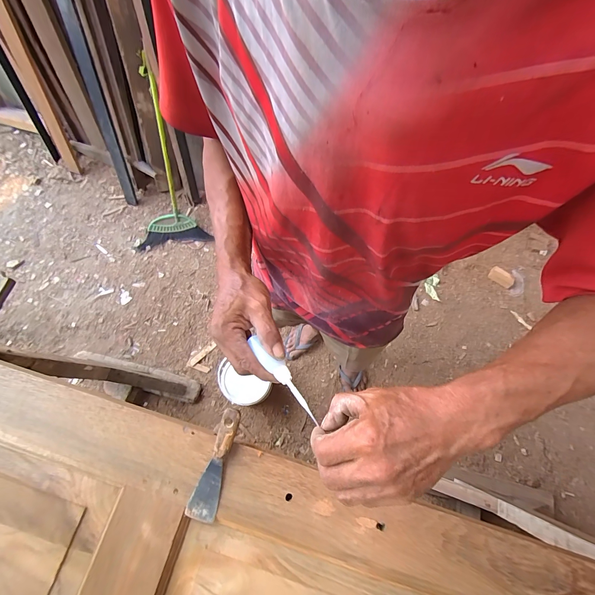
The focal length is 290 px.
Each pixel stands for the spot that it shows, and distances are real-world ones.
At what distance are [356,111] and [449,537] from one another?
58.2 cm

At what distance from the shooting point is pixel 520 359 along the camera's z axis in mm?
256

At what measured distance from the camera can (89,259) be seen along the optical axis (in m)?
1.474

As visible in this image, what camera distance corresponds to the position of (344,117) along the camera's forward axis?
18.8 cm

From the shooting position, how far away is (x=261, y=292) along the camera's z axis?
13.61 inches

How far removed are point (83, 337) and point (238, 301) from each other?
53.28 inches

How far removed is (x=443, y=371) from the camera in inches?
50.74

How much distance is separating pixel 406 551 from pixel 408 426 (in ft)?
1.145

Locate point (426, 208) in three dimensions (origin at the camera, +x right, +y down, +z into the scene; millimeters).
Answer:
(103, -71, 233)

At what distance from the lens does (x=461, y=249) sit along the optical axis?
0.322 m

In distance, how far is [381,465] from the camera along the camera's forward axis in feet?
0.746

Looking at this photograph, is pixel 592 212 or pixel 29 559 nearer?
pixel 592 212

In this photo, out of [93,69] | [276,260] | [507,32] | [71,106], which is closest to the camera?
[507,32]

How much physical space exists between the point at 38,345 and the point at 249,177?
1538 mm

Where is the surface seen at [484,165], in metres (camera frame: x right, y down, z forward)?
(0.127, -0.090, 0.199)

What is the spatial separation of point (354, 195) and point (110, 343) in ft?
4.659

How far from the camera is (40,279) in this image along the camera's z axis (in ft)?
4.728

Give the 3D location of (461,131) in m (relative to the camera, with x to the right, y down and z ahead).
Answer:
(0.098, -0.100, 0.176)

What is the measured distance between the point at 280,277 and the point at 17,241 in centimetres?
180.7

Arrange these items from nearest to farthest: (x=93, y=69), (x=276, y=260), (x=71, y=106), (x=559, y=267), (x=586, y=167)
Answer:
1. (x=586, y=167)
2. (x=559, y=267)
3. (x=276, y=260)
4. (x=93, y=69)
5. (x=71, y=106)

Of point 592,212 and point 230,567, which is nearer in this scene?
point 592,212

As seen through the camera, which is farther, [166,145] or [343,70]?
[166,145]

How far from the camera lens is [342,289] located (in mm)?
423
